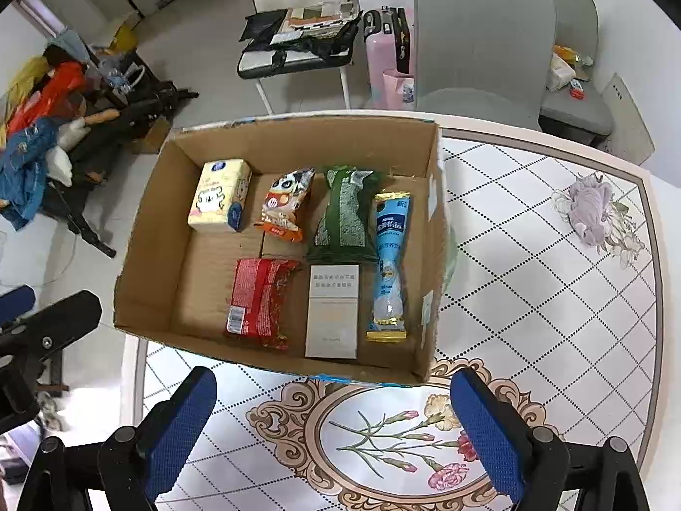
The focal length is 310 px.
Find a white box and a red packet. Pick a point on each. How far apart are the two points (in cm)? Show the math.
White box: at (333, 312), depth ≈ 33.8 cm
Red packet: at (261, 302), depth ≈ 33.9 cm
Gap in the image plane ≈ 8.3 cm
Depth gap = 33.9 − 33.8 = 0.1 cm
Straight-line distance = √(gap in the image plane² + depth gap²) = √(8.3² + 0.1²) = 8.3 cm
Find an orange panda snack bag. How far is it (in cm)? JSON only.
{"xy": [285, 204], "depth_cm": 34.8}
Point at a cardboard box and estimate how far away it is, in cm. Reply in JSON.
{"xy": [147, 266], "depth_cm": 33.8}
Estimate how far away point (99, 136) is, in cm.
110.7
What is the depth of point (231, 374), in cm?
37.3
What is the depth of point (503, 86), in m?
0.645
